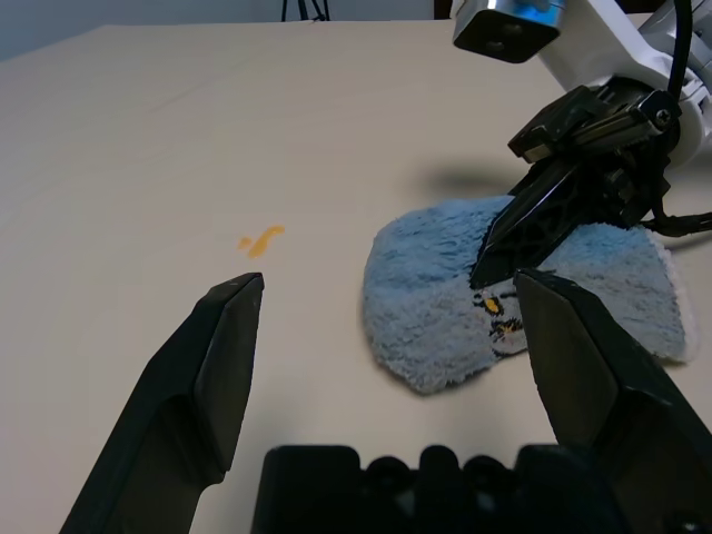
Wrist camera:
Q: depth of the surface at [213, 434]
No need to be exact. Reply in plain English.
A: From where the picture was taken, the surface at [213, 434] is about 9 cm away.
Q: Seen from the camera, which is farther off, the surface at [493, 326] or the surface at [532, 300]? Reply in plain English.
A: Of the surface at [493, 326] and the surface at [532, 300], the one farther from the camera is the surface at [493, 326].
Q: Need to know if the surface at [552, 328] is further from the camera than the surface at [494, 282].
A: no
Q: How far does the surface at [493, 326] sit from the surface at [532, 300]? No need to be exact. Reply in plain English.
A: Going straight from the surface at [532, 300] to the surface at [493, 326] covers 9 cm.
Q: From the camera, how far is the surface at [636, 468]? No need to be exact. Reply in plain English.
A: The camera depth at the surface at [636, 468] is 8 cm.
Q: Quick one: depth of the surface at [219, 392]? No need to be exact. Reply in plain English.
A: By my estimate, the surface at [219, 392] is 9 cm from the camera.
